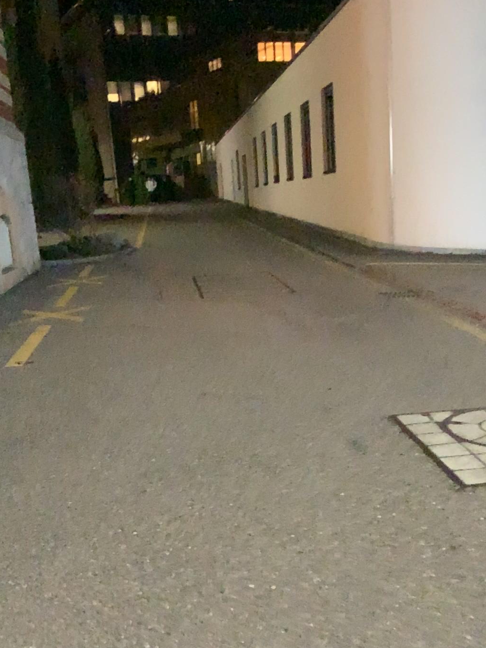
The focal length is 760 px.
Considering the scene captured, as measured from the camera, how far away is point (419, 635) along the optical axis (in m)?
2.37

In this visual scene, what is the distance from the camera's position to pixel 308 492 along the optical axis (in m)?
3.46

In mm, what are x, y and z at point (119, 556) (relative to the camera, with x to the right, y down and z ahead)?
(-489, 923, 2945)

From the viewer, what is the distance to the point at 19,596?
2.67 metres

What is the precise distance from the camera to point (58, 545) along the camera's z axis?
304cm

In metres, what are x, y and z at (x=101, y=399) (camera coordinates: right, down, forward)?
(-0.92, 0.50, 4.89)

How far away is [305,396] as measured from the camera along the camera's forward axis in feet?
15.4

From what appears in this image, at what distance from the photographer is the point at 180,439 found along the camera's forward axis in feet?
13.7

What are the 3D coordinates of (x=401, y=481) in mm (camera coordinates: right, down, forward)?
(742, 741, 3539)

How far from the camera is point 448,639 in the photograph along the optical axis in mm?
2346

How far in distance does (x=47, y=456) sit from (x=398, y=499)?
1.86 m

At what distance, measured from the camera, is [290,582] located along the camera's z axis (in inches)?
107

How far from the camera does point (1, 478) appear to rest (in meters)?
3.76
